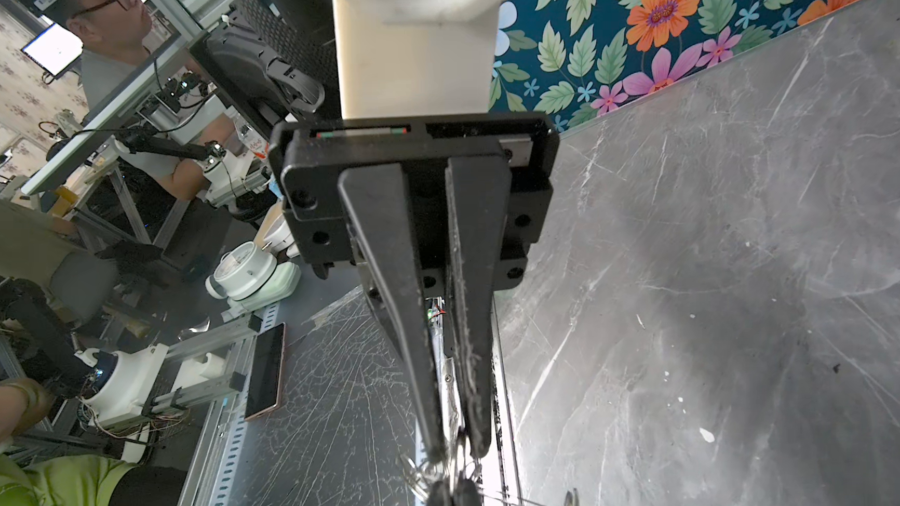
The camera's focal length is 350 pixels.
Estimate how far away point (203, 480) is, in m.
0.588
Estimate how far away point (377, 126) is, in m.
0.121
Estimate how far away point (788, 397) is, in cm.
32.1
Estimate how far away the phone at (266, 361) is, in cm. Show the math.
Actual span ≈ 16.0 cm
Edges: (263, 414), (269, 329)
Span in the image = √((269 − 263)² + (414 − 329)²) = 85 px
Distance = focal length × actual span ÷ span in the image = 350 × 16.0 ÷ 85 = 65.9 cm
